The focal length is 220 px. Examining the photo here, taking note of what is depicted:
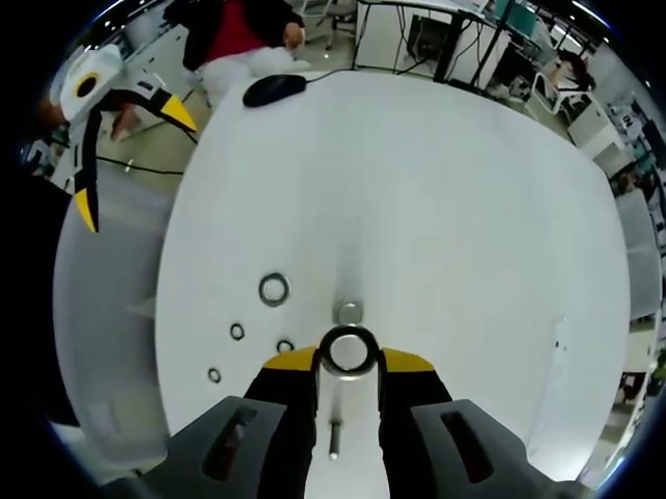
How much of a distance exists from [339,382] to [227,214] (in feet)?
0.74

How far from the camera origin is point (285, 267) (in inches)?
8.81

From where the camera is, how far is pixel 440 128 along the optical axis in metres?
0.27

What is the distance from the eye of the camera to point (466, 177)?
24.8cm

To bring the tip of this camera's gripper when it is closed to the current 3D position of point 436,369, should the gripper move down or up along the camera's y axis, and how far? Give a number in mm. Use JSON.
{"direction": "down", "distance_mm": 60}

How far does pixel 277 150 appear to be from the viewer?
0.858 feet

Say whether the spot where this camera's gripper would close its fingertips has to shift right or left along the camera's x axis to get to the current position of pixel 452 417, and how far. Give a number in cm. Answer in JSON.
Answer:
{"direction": "right", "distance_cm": 3.1}

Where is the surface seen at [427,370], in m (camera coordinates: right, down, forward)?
(0.037, 0.049, 0.078)

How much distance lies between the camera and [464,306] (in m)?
0.21

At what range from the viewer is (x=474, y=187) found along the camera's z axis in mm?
244

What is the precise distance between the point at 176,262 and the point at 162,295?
0.164ft

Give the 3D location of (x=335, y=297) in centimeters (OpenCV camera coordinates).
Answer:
(-0.4, 4.3, 21.5)

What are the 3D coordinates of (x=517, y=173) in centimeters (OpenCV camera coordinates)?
(28.7, -13.1, 25.2)

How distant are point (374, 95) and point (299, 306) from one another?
33.3 centimetres

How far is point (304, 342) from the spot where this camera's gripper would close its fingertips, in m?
0.09

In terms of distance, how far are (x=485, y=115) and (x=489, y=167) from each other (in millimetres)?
144

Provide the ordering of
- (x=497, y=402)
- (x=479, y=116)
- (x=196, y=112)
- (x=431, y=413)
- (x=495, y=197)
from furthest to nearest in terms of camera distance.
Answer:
(x=196, y=112)
(x=479, y=116)
(x=495, y=197)
(x=497, y=402)
(x=431, y=413)

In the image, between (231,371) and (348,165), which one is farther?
(348,165)

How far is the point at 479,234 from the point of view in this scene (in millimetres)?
228

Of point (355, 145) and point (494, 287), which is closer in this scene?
point (494, 287)

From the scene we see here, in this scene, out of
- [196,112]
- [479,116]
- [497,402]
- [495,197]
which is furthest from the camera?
[196,112]

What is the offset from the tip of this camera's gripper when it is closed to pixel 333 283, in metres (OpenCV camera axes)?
(-0.010, -0.033, 0.093)

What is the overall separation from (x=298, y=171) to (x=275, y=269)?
12.2cm

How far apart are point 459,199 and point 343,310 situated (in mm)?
202

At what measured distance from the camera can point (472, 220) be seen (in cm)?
23.2

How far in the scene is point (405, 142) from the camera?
26.1cm

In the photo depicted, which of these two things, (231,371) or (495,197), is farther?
(495,197)
